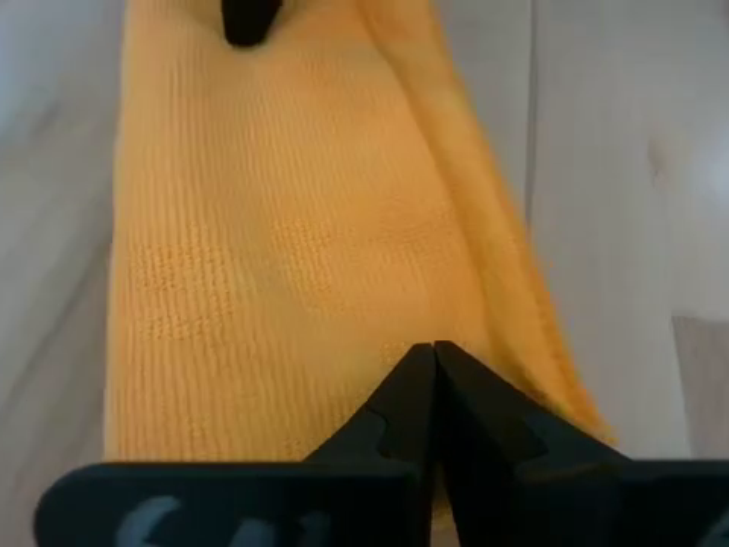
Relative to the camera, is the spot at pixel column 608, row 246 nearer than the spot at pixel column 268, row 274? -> No
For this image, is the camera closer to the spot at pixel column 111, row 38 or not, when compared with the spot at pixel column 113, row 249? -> No
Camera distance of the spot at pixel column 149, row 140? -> I'd say 14.5 centimeters.
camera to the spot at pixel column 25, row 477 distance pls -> Maybe 11.0 centimeters.
